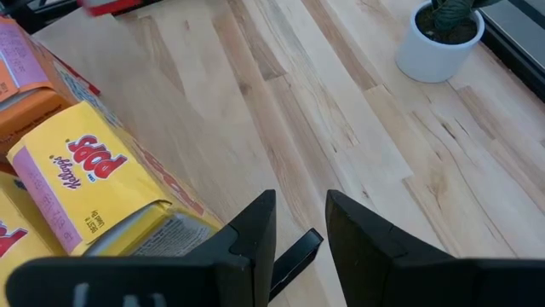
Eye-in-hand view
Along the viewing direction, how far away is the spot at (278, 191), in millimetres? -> The camera is 385 mm from the spot at (278, 191).
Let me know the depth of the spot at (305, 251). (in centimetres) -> 17.9 cm or so.
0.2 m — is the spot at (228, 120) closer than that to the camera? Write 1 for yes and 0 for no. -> 0
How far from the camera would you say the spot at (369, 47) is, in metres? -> It's 0.481 m away.
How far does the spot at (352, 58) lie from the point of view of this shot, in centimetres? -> 47.3 cm or so.
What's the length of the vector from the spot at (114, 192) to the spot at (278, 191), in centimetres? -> They're about 29.2 cm apart.
